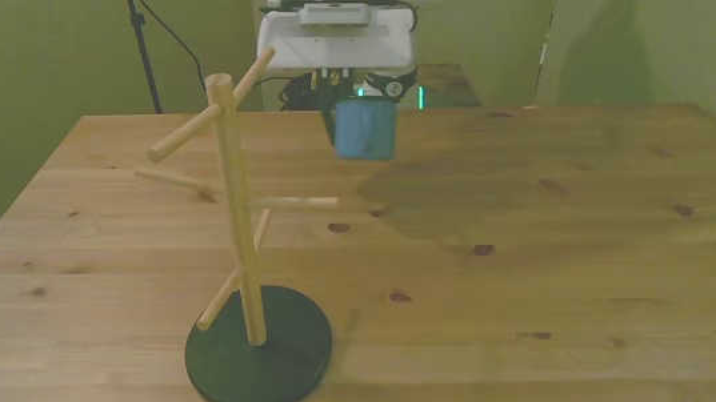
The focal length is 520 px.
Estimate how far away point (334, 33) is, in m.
0.673
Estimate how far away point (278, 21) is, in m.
0.675
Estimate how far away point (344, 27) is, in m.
0.676
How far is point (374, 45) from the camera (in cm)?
67.0
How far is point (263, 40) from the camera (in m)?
0.672
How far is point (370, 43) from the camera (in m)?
0.671
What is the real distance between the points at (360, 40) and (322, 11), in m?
0.062
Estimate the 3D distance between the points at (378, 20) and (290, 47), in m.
0.119
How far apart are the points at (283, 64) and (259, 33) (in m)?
0.054
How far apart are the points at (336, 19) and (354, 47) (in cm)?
4.3
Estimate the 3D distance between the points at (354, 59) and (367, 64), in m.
0.034
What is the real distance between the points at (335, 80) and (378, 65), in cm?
6.6
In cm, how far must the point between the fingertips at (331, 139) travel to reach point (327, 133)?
1.4
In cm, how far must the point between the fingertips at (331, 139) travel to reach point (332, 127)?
1.8
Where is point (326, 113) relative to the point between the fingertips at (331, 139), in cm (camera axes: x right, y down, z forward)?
-0.7, -3.2, -0.9
